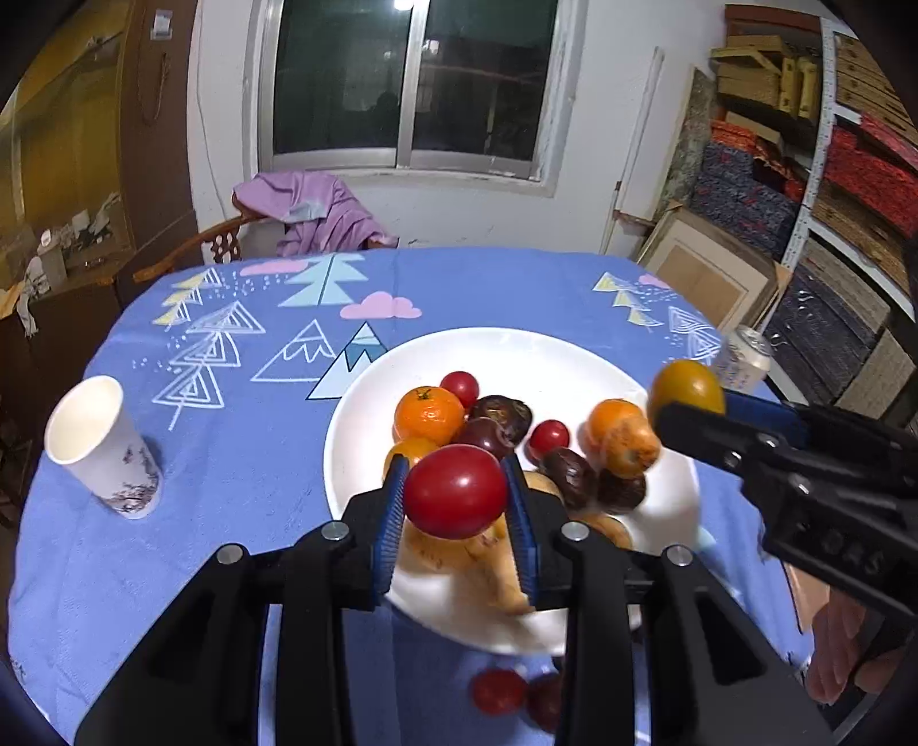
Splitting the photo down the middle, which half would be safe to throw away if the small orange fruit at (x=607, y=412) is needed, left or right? left
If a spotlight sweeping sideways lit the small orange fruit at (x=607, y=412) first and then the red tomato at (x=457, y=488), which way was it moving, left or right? left
